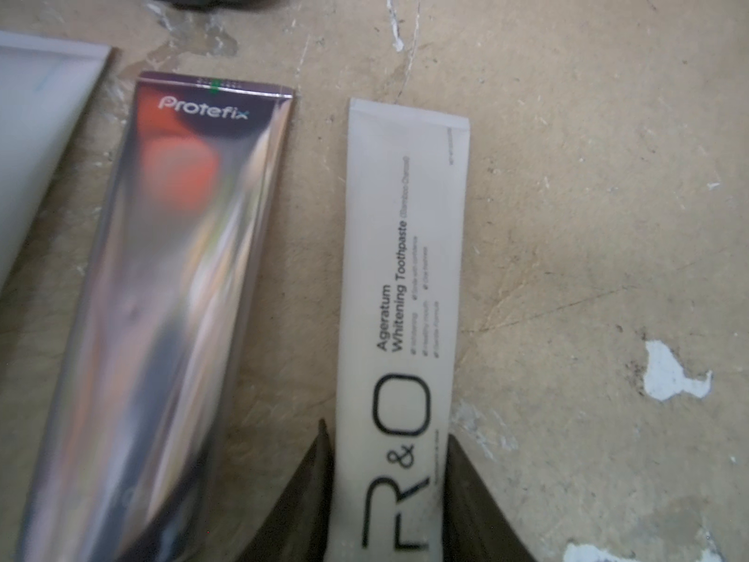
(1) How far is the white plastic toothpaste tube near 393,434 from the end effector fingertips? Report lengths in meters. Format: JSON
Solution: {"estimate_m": 0.024}
